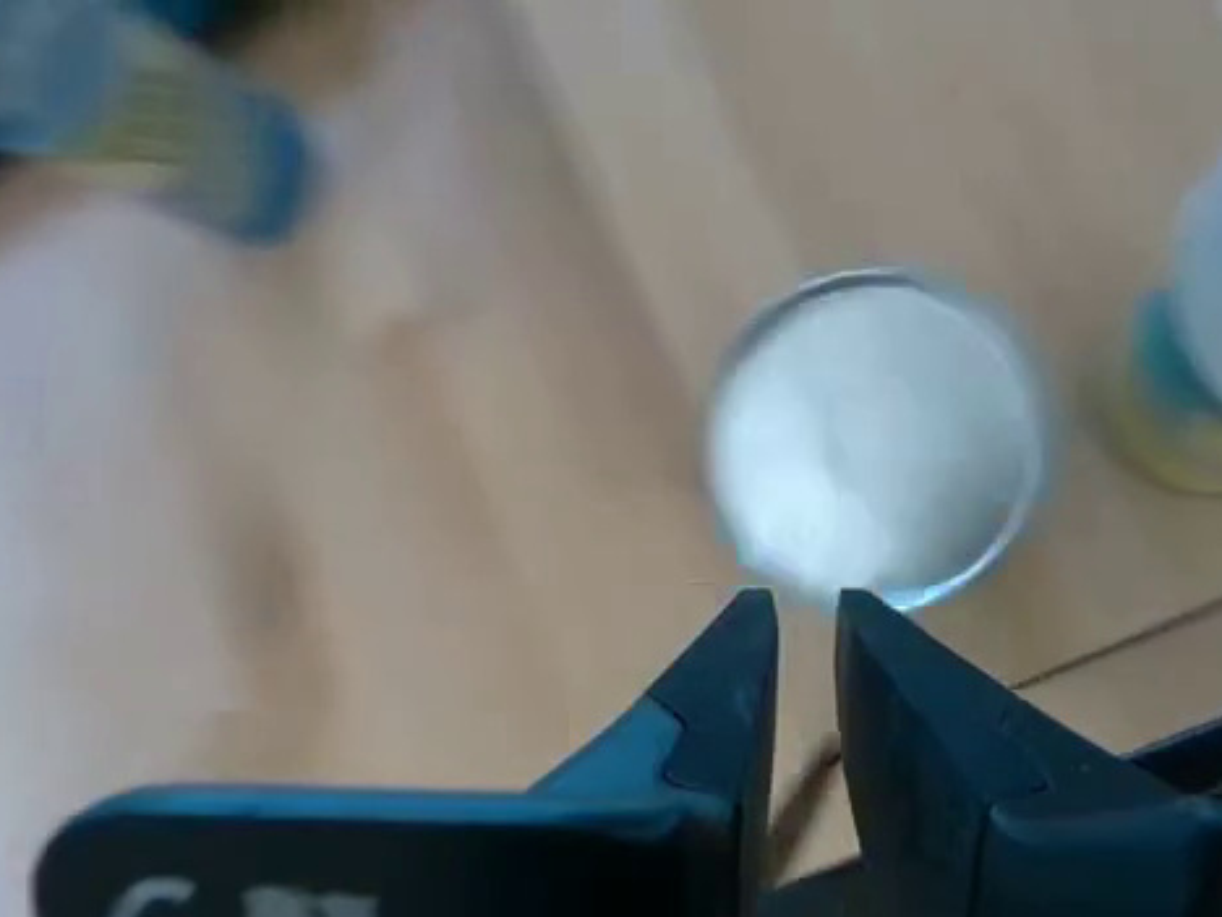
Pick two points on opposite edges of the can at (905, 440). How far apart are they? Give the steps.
True size ≈ 6.8 cm
Endpoints: (706, 440), (1048, 440)
Apparent size = 1048 - 706 = 342 px
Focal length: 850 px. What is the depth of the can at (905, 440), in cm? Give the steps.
Distance from the camera = focal length * true size / apparent size = 850 * 6.8 / 342 = 16.9 cm
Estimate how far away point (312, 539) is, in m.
0.369
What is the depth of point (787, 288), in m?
0.275
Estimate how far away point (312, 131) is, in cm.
39.0
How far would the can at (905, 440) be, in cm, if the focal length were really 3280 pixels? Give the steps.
Distance from the camera = focal length * true size / apparent size = 3280 * 6.8 / 342 = 65.2 cm
